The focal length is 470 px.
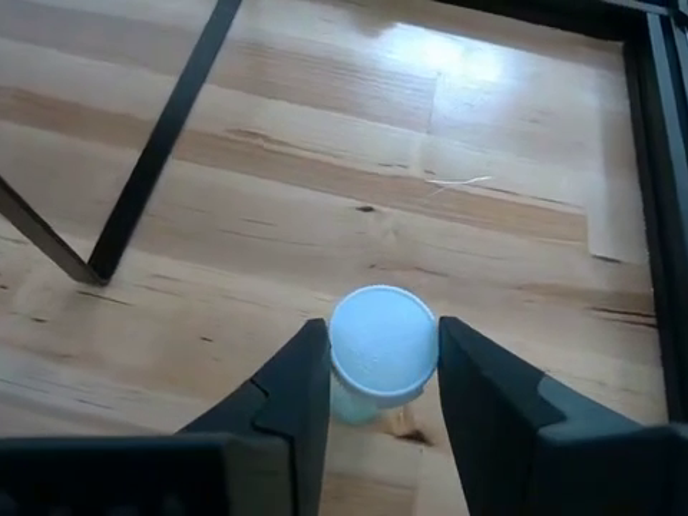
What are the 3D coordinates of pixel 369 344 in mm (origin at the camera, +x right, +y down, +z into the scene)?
(6, 19, 103)

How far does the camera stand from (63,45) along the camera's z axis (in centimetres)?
21.7

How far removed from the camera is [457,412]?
85 millimetres

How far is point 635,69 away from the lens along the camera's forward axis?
0.237 meters

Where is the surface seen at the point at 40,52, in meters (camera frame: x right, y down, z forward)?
(-0.142, -0.096, 0.213)

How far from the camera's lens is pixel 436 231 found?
193mm

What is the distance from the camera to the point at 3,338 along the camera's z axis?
15.5 cm

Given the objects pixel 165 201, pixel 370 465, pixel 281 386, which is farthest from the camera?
pixel 165 201

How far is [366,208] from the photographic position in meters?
0.194

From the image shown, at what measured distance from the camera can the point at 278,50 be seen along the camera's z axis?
0.754 feet

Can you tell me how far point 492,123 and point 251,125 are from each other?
11.5 centimetres

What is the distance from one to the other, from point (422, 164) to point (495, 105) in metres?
0.057

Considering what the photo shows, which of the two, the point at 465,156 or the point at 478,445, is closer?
the point at 478,445

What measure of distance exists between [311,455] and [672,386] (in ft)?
0.514

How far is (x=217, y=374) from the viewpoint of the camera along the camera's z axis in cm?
15.7

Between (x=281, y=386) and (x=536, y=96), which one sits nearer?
(x=281, y=386)

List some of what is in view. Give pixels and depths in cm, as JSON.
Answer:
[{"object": "white cap", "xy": [384, 344], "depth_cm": 10.3}]

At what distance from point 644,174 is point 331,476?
0.630 feet
